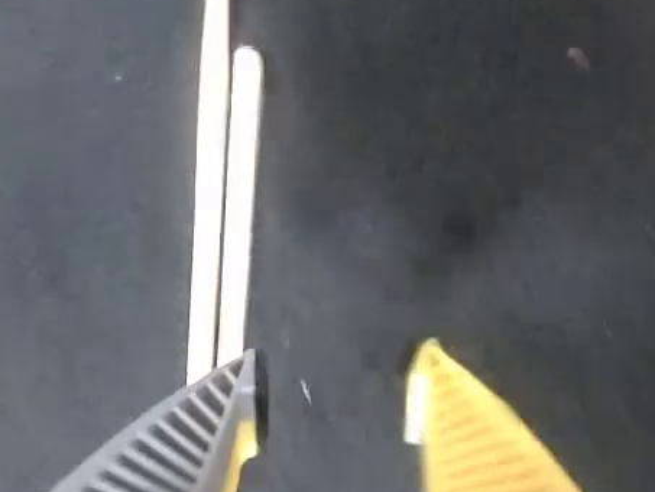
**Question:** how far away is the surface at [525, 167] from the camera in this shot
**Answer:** 146 mm.

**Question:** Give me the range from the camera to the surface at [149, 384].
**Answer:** 168 mm.

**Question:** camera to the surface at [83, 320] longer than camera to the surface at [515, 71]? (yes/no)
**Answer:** Yes.

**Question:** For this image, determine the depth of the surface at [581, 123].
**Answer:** 143 mm.

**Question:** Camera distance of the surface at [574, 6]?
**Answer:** 135 mm.

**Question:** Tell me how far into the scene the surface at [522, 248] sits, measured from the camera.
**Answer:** 153 mm.

